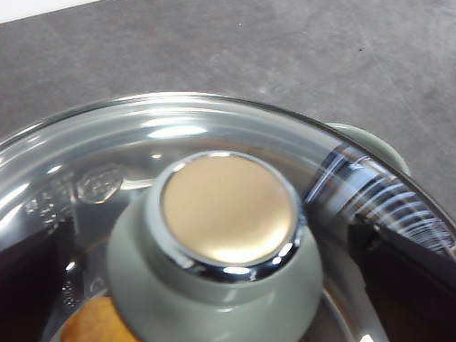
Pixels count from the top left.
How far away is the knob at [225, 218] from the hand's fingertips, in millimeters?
13
